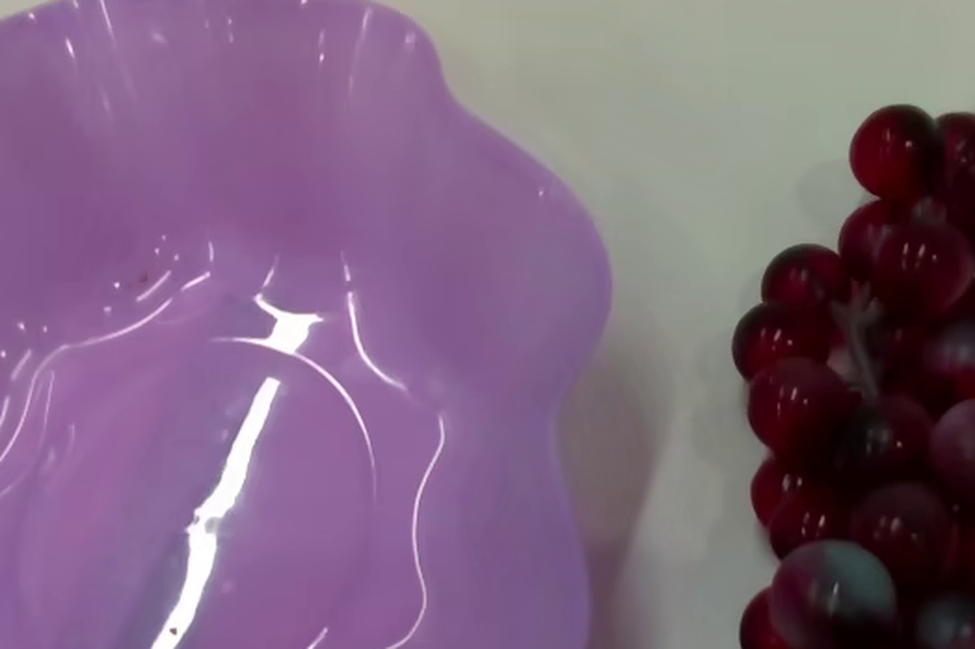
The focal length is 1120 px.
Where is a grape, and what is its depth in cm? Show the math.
Location: (929, 488)
Edges: (869, 493), (942, 560)
Size in pixels = √((942 - 869)² + (560 - 493)²) = 99 px
Real size ≈ 1.6 cm
Distance = focal length × real size / size in pixels = 1120 × 1.6 / 99 = 18.1 cm
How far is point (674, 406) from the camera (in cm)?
24.3
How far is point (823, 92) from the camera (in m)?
0.266
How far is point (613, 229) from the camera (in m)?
0.264
